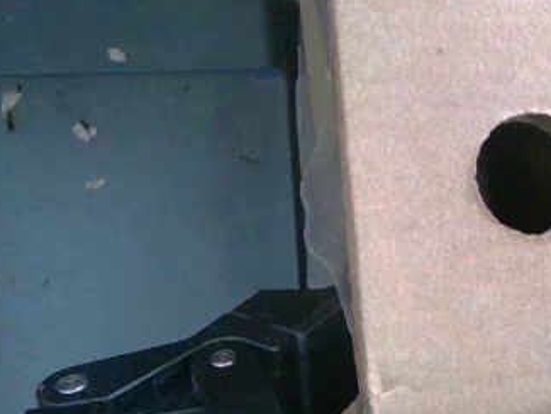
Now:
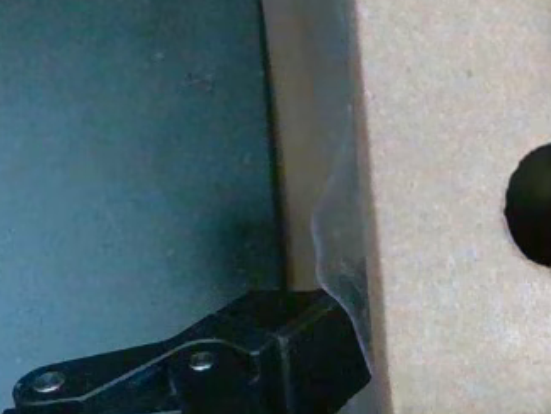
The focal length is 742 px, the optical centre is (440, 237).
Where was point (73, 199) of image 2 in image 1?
[166, 238]
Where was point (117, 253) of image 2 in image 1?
[193, 273]
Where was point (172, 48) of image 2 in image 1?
[229, 139]
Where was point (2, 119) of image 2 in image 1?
[123, 188]
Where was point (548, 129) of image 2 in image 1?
moved
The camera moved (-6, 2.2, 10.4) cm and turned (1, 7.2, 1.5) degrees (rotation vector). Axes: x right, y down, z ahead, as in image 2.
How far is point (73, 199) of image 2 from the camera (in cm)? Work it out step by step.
In image 1: (166, 238)
Lens distortion: small
With the camera's turn undone = (166, 238) rotated by (-1, -7.2, -1.5) degrees = (54, 260)
Parallax in y = 260 - 199 = 61 px
Pixels from centre = 260 - 237 = 23 px
Depth = (focal length × move down - pixels from centre × move ahead) / parallax = (742 × 2.2 - 23 × 10.4) / 61 = (1632.4 - 239.2) / 61 = 1393.2 / 61 = 22.8 cm
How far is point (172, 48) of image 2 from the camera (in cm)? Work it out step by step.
In image 1: (229, 139)
Lens distortion: small
With the camera's turn undone = (229, 139) rotated by (-1, -7.2, -1.5) degrees = (122, 155)
Parallax in y = 155 - 48 = 107 px
Pixels from centre = 155 - 237 = -82 px
Depth = (focal length × move down - pixels from centre × move ahead) / parallax = (742 × 2.2 - (-82) × 10.4) / 107 = (1632.4 - (-852.8)) / 107 = 2485.2 / 107 = 23.2 cm
